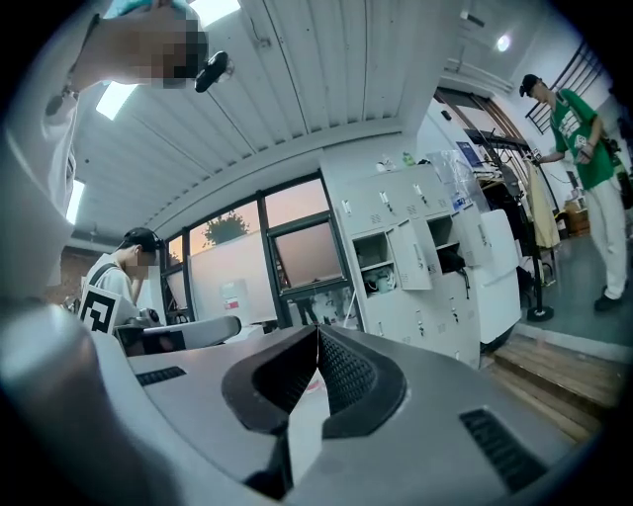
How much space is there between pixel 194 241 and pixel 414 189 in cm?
318.6

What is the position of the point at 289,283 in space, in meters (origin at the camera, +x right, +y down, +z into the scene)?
(-0.357, 0.397, 1.867)

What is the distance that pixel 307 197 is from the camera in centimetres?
195.9

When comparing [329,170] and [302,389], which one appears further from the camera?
[329,170]

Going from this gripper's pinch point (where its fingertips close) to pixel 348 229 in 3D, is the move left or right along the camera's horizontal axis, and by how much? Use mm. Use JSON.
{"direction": "right", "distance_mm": 228}

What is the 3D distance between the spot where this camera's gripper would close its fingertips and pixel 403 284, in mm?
1003

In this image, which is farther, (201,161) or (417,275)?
(201,161)

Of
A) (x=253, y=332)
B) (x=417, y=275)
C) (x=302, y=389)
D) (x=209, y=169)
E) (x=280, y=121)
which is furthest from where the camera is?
(x=209, y=169)

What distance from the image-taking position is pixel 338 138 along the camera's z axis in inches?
61.83

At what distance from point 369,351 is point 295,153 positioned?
2.04 metres

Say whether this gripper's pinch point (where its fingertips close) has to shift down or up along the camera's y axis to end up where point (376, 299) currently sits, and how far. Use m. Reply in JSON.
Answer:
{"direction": "down", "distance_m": 0.266}

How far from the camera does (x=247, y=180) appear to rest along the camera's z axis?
178.2 cm

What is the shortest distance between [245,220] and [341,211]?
1.59 m

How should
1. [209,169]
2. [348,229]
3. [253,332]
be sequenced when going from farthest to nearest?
[209,169]
[253,332]
[348,229]

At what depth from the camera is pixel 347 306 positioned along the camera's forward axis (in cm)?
175.9

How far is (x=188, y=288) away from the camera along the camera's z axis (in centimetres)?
202.6

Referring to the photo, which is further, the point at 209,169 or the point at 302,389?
the point at 209,169

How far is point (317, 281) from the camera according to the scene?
72.53 inches

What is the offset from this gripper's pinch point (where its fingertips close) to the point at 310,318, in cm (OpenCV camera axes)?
(-8.5, 80.2, 171.5)

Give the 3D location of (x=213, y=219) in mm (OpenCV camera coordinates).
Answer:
(-1743, -540, 2186)

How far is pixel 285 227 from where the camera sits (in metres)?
1.85

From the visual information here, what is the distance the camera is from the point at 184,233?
218.9 centimetres

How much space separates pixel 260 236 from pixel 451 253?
2.06m

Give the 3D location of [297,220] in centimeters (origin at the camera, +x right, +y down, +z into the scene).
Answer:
(-25.1, -39.1, 184.0)

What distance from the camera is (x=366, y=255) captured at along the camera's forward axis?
4.483 feet

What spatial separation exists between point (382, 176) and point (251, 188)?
1723 millimetres

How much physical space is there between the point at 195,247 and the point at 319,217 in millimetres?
2219
